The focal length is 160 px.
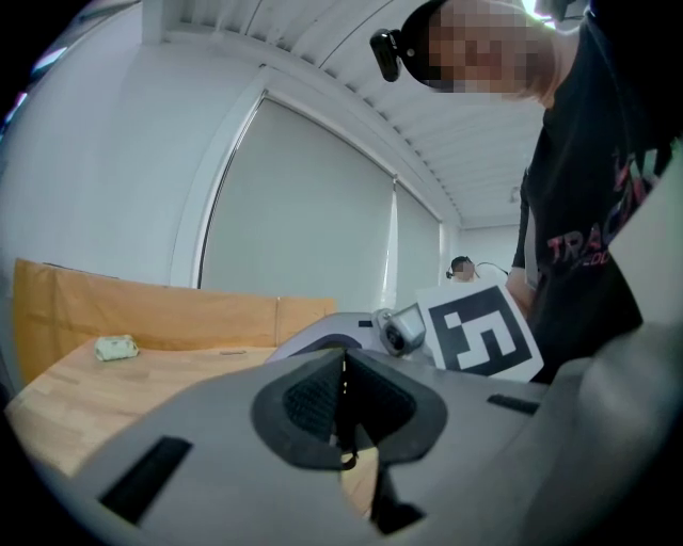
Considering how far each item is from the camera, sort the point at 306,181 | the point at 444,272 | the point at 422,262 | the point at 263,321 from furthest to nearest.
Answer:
the point at 444,272 → the point at 422,262 → the point at 306,181 → the point at 263,321

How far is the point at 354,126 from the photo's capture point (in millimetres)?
1331

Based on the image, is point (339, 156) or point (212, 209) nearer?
point (212, 209)

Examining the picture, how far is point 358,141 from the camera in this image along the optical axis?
1.45 m

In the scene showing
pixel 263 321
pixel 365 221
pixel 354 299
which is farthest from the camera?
pixel 365 221

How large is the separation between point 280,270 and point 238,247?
0.960 ft

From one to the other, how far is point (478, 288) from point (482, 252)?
3.98 meters

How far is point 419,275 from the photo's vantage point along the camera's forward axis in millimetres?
2291

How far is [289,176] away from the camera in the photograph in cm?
108.1

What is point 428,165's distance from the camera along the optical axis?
193.3 cm

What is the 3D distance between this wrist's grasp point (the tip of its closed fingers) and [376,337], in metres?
0.02

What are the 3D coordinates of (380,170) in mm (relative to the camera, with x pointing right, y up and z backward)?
(497, 1306, -1854)

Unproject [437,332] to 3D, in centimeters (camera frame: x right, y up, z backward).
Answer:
(6.1, -3.9, -9.1)

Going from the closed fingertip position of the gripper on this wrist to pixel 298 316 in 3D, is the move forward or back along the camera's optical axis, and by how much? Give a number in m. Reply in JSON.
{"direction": "forward", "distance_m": 0.747}

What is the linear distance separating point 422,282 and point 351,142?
2.11 metres

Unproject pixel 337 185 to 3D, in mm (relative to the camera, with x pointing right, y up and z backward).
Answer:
(-39, 795, -1384)

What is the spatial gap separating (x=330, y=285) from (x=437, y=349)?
119.1cm

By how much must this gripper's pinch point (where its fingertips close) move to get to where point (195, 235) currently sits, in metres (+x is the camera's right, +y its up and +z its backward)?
(-0.677, 0.217, -0.468)

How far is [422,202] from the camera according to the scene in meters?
2.40

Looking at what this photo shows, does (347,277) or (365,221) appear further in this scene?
(365,221)

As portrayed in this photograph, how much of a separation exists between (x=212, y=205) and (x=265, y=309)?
684mm

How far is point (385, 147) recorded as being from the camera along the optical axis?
1616 millimetres

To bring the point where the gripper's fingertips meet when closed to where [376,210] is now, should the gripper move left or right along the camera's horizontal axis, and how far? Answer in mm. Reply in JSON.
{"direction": "right", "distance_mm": 376}

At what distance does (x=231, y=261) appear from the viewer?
81.2cm

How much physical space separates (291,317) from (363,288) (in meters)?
0.83

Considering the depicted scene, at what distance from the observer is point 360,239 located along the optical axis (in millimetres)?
1521

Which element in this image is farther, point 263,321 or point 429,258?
point 429,258
